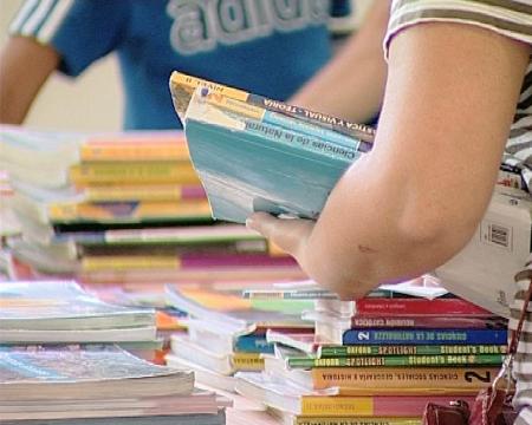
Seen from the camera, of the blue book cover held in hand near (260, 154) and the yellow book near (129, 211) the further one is the yellow book.
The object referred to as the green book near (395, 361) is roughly 0.9 ft long.
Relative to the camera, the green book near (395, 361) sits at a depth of 7.9 ft.
